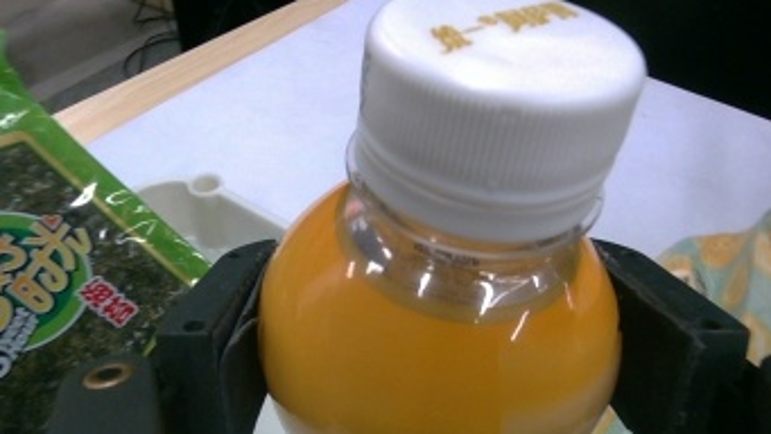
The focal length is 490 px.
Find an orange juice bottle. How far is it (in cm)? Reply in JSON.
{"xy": [442, 335], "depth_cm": 6.4}
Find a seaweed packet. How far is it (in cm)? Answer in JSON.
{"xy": [48, 270], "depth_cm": 17.7}
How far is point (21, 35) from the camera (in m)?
1.593
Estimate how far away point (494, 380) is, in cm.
6.4
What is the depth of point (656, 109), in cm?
41.3
